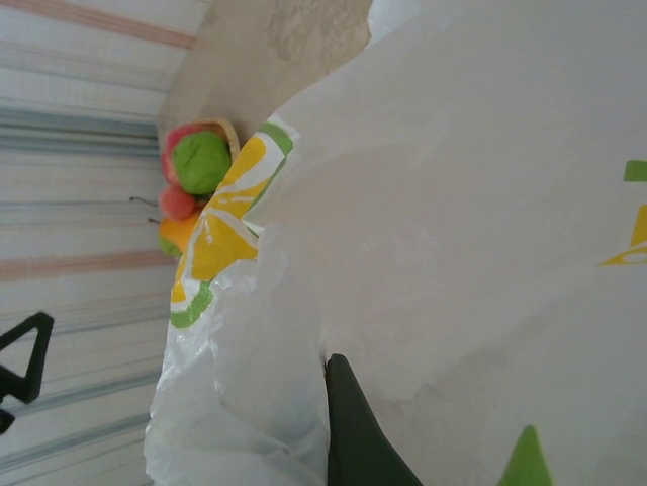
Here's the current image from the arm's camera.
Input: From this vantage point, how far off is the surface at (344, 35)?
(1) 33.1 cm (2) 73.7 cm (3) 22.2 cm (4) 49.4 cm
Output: 1
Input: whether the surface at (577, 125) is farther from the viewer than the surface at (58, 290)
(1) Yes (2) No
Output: 2
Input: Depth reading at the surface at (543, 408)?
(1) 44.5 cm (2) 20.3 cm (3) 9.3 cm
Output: 2
